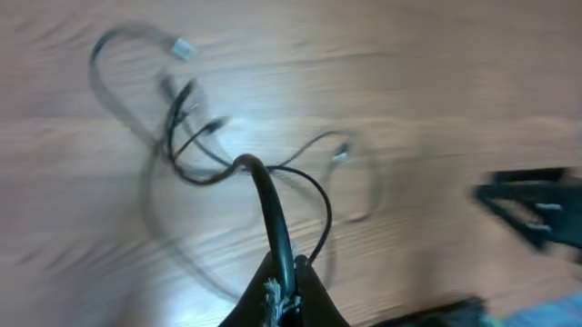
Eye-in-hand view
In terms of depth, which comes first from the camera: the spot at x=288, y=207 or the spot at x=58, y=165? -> spot at x=58, y=165
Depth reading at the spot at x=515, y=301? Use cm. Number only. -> 64.3
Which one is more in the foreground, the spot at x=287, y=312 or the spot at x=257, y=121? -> spot at x=287, y=312
